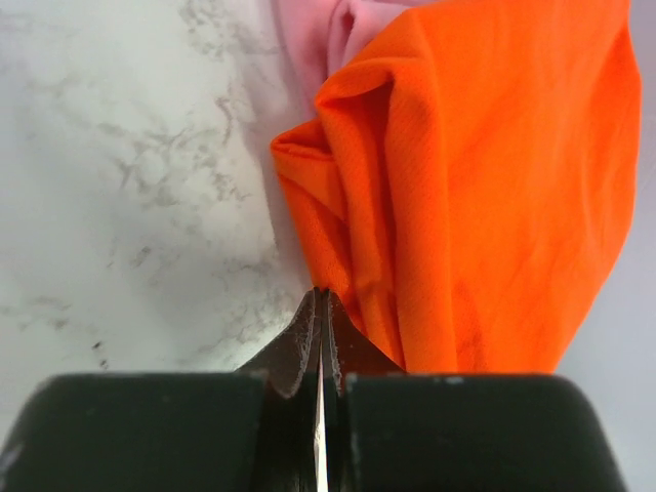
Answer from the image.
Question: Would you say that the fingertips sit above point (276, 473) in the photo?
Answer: Yep.

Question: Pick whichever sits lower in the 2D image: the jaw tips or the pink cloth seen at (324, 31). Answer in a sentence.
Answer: In the 2D image, the jaw tips appear lower than the pink cloth seen at (324, 31).

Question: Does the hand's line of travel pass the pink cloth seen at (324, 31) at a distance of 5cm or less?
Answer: Nope

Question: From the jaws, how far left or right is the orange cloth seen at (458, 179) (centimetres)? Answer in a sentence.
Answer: The horizontal offset in the image from the tool tip to the orange cloth seen at (458, 179) is 5.2cm to the right.

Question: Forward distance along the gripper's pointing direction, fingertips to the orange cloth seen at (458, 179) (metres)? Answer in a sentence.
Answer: The approach depth from the fingertips to the orange cloth seen at (458, 179) is about 0.037m.

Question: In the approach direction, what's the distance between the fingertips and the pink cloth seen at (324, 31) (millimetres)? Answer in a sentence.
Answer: Depth-wise, along the approach, the pink cloth seen at (324, 31) lies in front of the fingers by 53mm.

